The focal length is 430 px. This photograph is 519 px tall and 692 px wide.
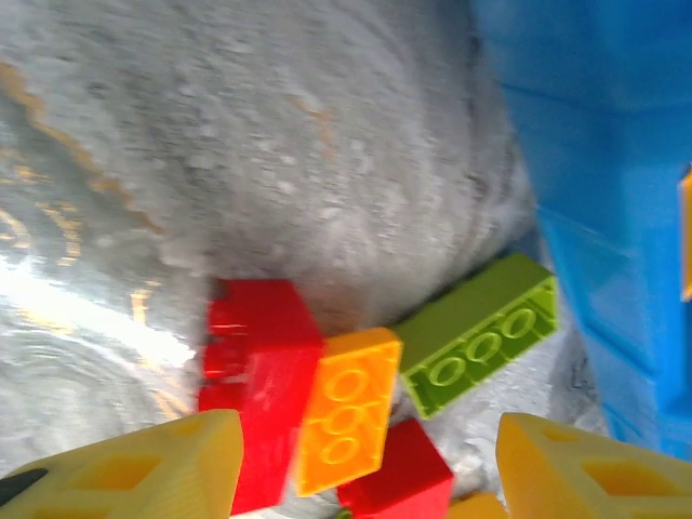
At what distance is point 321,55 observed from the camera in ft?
0.329

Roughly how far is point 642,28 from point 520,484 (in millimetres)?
78

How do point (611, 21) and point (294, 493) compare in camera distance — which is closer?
point (611, 21)

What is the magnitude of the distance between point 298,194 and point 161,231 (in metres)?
0.036

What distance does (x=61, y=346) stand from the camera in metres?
0.110

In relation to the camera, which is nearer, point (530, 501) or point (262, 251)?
point (530, 501)

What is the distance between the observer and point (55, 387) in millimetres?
115

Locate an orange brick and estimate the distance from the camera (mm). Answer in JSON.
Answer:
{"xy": [348, 415], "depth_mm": 139}

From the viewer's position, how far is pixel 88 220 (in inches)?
3.82

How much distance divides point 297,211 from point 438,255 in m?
0.057

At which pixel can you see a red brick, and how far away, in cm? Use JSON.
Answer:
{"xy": [261, 378], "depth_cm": 10.4}

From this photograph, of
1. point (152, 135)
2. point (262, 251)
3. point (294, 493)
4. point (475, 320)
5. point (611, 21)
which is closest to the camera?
point (611, 21)

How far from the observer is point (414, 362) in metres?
0.140

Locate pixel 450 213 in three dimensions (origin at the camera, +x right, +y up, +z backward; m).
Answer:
(0.033, 0.016, -0.143)

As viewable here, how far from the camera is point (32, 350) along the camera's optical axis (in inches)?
4.21

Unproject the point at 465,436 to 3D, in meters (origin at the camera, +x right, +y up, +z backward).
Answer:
(0.062, -0.096, -0.230)

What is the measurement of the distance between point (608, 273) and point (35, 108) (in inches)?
5.68

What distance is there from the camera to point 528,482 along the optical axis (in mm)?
74

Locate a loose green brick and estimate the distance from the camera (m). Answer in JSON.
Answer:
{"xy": [481, 346], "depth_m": 0.157}

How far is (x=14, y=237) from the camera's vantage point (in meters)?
0.093
